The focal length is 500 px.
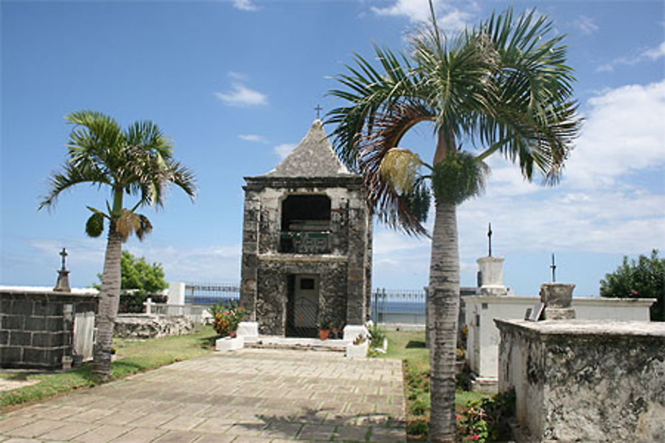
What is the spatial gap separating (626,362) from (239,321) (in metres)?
13.6

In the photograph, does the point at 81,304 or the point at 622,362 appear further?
the point at 81,304

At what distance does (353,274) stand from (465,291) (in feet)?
14.6

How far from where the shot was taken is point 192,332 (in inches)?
825

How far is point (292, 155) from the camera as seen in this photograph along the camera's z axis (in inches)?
752

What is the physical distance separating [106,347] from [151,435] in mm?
3807

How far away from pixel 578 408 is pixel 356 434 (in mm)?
2877

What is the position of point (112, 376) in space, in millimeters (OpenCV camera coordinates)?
(-4350, 3071, 9914)

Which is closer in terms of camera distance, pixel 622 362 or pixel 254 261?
pixel 622 362

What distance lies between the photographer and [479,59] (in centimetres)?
608

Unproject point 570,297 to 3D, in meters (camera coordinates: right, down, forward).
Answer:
(3.23, 1.04, 6.83)

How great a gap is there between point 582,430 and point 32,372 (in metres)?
9.77

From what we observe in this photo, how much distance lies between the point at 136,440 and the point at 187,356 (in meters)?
7.66

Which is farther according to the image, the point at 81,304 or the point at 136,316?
the point at 136,316

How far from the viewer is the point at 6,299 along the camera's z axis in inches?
412

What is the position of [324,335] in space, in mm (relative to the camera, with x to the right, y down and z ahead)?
(-274, 3774, 16578)

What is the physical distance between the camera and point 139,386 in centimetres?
944

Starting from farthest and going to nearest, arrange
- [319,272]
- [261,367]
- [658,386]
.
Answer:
[319,272] → [261,367] → [658,386]

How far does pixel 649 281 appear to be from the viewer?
15219mm

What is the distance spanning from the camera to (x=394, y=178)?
620cm

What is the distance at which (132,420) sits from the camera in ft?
23.2

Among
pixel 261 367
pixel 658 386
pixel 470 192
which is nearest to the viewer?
pixel 658 386

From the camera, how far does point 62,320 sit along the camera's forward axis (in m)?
10.3
